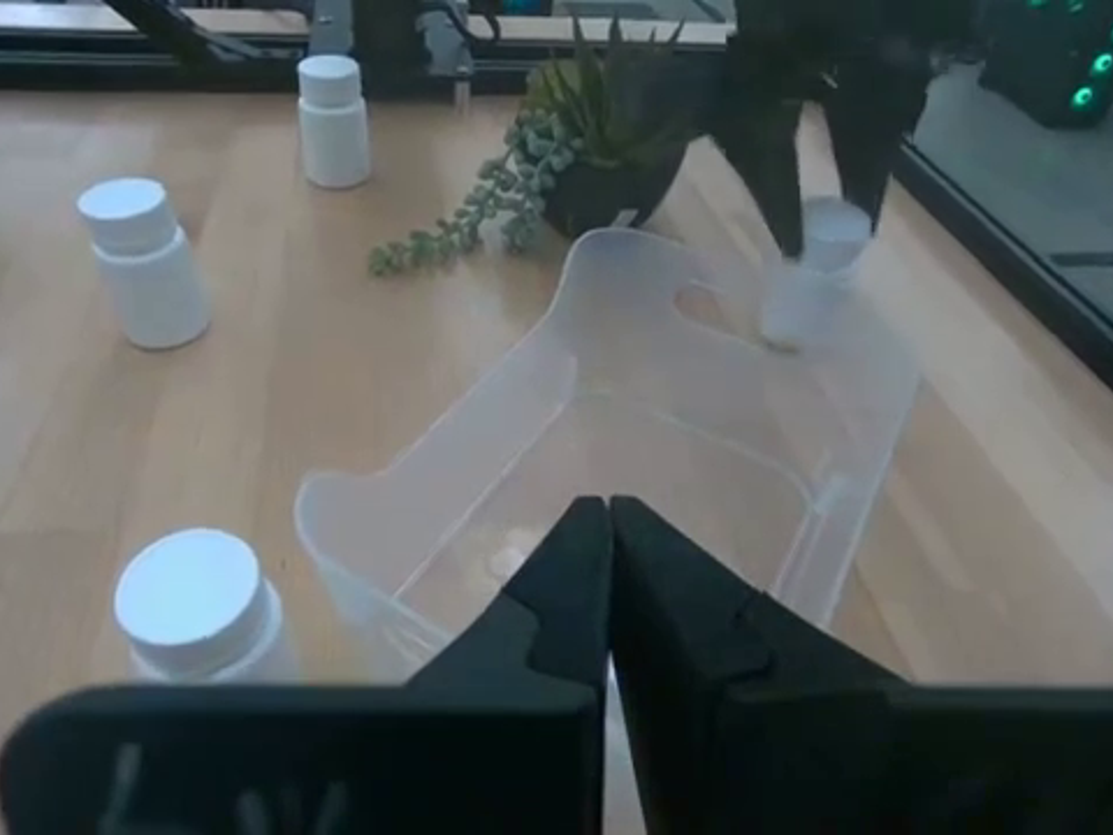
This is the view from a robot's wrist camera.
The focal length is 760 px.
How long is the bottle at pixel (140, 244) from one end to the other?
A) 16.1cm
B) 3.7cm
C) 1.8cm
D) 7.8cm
D
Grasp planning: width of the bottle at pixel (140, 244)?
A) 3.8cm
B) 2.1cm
A
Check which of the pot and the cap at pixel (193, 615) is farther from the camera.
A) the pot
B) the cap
A
